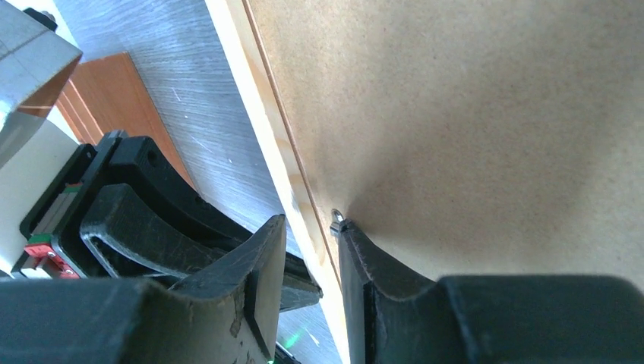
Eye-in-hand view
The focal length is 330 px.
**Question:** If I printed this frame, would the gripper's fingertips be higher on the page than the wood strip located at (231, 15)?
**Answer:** No.

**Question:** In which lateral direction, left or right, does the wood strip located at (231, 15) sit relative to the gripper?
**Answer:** Left, judging by the image.

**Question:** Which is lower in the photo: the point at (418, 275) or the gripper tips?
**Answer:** The point at (418, 275) is lower in the photo.

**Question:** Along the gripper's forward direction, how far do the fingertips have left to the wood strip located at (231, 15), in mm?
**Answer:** That'd be 49 mm.

